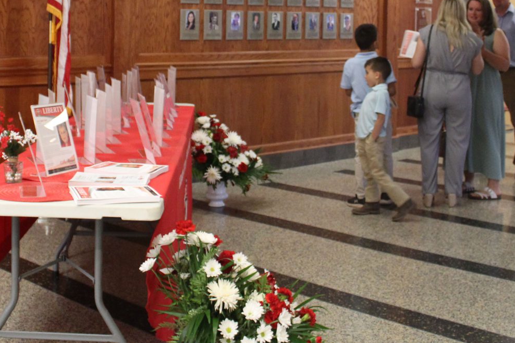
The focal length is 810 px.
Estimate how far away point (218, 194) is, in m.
6.250
